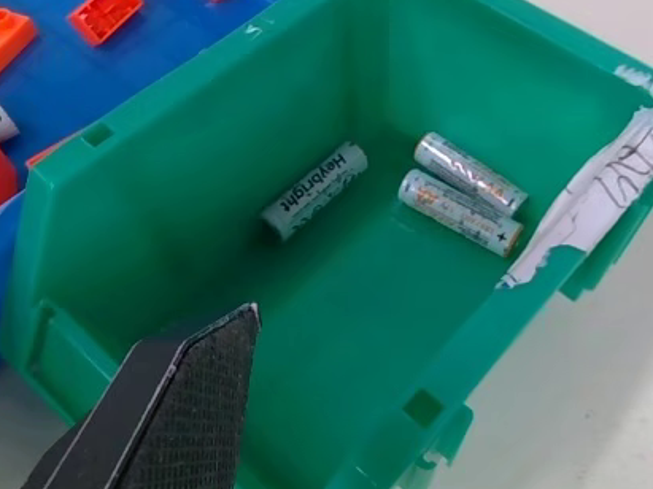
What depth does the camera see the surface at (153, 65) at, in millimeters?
290
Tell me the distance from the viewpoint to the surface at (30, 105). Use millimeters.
282
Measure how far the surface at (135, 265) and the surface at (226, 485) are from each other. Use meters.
0.134
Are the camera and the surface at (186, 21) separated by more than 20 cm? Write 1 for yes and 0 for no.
1
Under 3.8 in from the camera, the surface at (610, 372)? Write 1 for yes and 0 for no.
0
